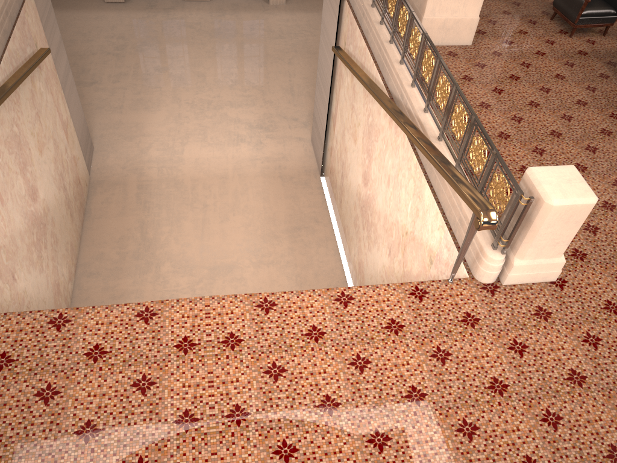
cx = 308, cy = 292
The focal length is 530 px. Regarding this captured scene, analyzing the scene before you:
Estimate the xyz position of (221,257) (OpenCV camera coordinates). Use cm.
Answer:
(-132, -53, 802)

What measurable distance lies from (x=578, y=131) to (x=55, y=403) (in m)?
5.38

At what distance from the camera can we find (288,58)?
11.9 metres

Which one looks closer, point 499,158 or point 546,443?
point 546,443

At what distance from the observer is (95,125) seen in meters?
9.84

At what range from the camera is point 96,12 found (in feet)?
41.3

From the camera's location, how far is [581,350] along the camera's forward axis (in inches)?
147

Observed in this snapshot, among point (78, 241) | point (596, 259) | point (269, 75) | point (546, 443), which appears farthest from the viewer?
point (269, 75)

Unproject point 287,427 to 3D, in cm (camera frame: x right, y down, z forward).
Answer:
(-13, 82, 321)

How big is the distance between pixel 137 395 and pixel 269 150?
7.23 meters

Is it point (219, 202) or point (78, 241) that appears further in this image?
point (219, 202)

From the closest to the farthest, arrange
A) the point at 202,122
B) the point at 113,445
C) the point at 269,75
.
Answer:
the point at 113,445, the point at 202,122, the point at 269,75

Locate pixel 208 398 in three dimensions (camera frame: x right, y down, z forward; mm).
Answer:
(-619, 656, 3295)

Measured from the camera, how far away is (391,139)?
222 inches

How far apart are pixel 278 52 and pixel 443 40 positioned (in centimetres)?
653

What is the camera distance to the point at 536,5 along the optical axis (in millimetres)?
7360

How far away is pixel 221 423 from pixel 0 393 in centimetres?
135

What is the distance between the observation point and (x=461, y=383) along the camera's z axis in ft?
11.5

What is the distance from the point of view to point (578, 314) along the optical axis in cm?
392

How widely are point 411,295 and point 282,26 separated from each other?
11065 mm

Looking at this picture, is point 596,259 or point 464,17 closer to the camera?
point 596,259

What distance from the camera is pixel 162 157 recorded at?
940cm

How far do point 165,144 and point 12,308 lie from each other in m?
5.16
